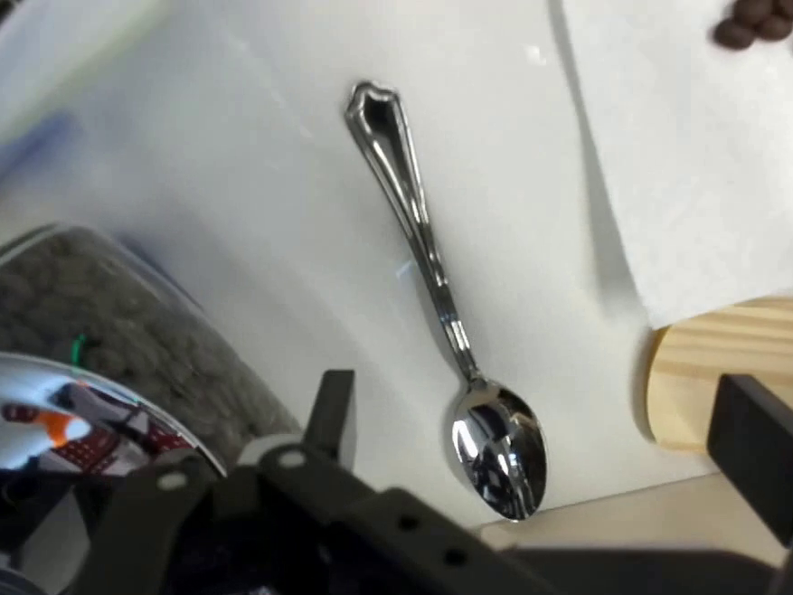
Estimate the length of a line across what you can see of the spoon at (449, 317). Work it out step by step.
Real size ≈ 17.7 cm
Edge pixels: (358, 83), (527, 518)
Size in pixels = √((527 - 358)² + (518 - 83)²) = 467 px
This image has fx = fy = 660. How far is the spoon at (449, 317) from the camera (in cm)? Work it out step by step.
Distance from the camera = focal length × real size / size in pixels = 660 × 17.7 / 467 = 25.0 cm
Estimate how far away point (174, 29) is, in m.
0.218
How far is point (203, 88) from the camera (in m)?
0.225
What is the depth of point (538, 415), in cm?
26.0
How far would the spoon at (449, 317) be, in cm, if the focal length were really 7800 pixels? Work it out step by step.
Distance from the camera = focal length × real size / size in pixels = 7800 × 17.7 / 467 = 295.6 cm
